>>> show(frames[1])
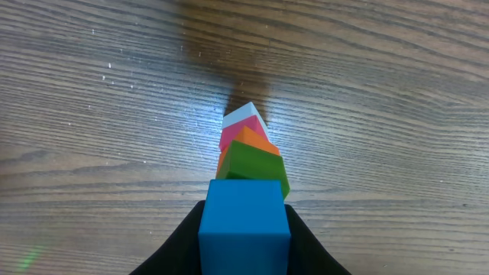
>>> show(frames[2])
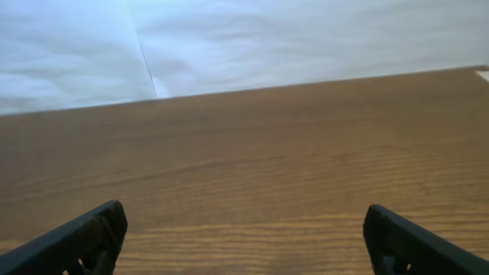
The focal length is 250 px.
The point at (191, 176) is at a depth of 39.0 cm.
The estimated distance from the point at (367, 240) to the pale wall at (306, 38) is 52.1 cm.
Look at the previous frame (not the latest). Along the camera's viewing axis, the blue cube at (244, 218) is 8.2 cm out.
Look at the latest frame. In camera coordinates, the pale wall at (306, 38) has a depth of 53.9 cm.
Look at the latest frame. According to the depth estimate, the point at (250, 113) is 51.9 cm from the camera.
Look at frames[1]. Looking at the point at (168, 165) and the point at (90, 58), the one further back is the point at (168, 165).
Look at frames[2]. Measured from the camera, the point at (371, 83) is 56.0 cm away.
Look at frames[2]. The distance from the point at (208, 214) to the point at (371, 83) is 46.5 cm.
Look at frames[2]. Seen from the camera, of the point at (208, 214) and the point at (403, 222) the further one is the point at (208, 214).
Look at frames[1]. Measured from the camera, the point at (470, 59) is 17.7 cm away.
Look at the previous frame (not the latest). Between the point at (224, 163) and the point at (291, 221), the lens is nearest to the point at (291, 221).
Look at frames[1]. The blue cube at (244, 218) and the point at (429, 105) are 18.9 cm apart.
